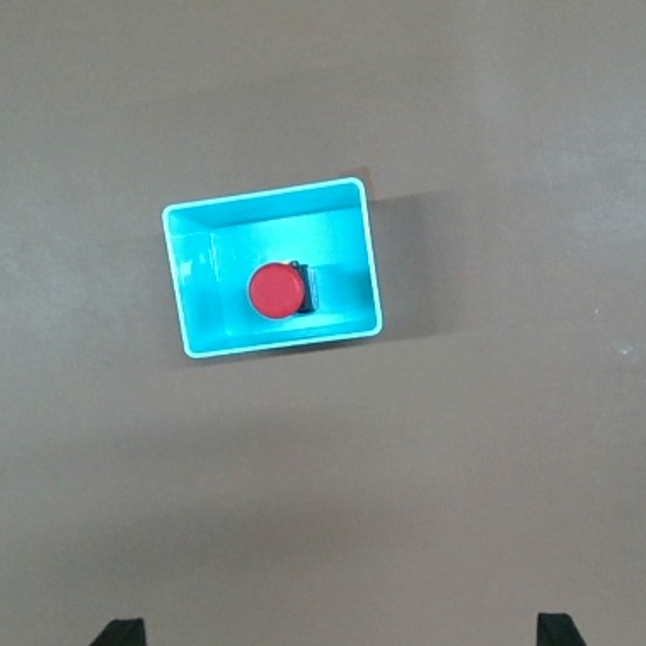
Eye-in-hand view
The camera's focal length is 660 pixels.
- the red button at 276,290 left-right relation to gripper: left
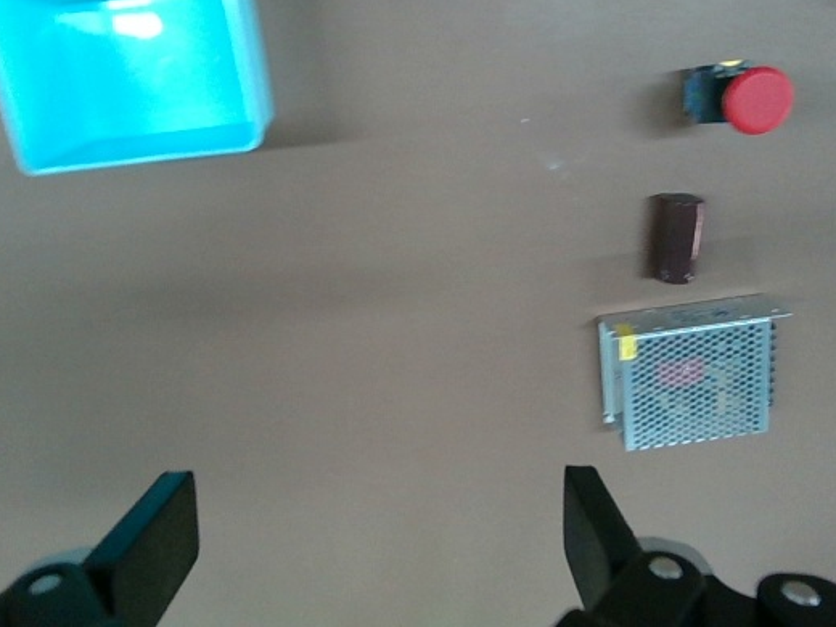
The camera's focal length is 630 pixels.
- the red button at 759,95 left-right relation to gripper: right
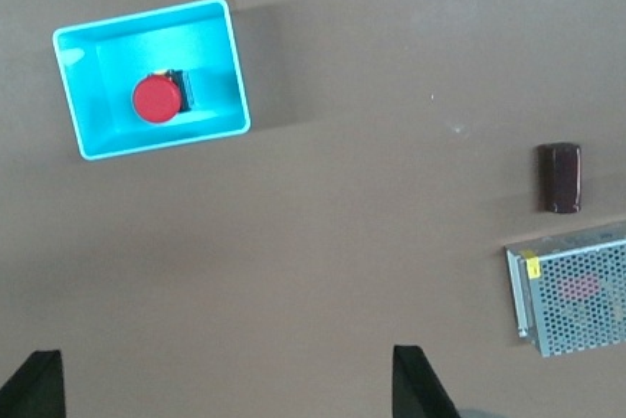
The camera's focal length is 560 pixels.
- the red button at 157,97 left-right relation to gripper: left
